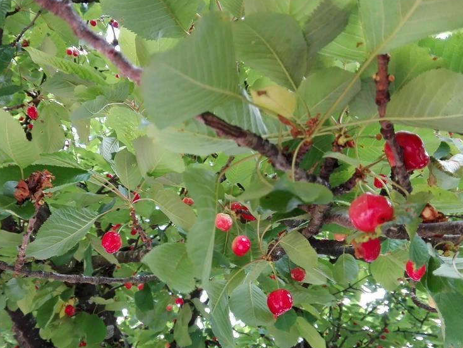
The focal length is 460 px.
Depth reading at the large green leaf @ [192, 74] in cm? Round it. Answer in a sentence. The range from the camera to the large green leaf @ [192, 74] is 17 centimetres.
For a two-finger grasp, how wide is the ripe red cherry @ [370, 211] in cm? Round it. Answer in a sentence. The estimated width of the ripe red cherry @ [370, 211] is 2 centimetres.
